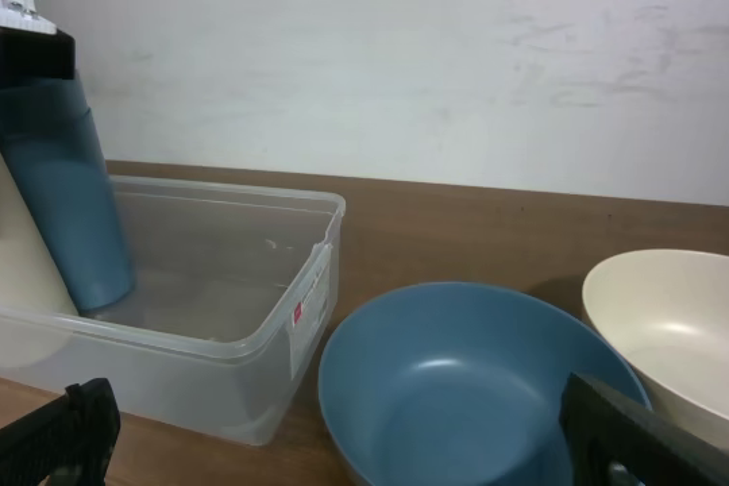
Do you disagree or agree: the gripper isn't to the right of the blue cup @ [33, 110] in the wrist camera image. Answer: Disagree.
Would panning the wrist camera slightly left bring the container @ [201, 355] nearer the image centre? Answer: Yes.
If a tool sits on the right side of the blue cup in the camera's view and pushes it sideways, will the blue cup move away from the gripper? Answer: Yes.
